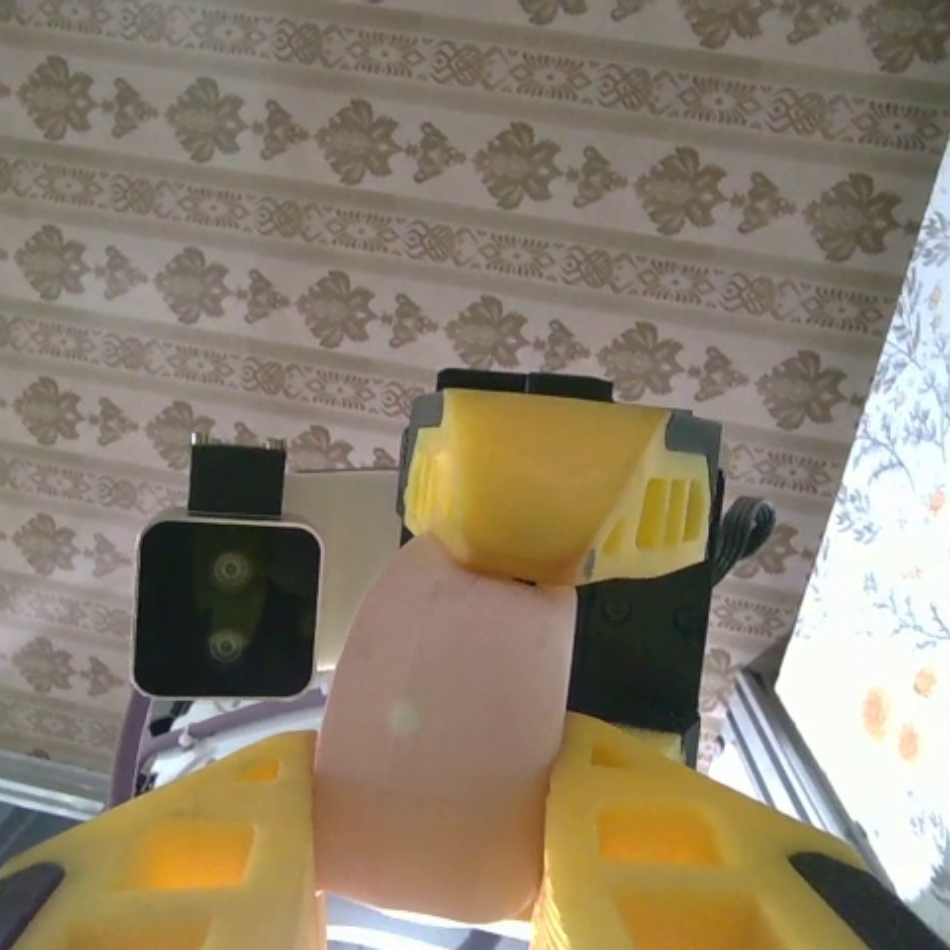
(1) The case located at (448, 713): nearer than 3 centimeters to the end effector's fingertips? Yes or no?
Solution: Yes
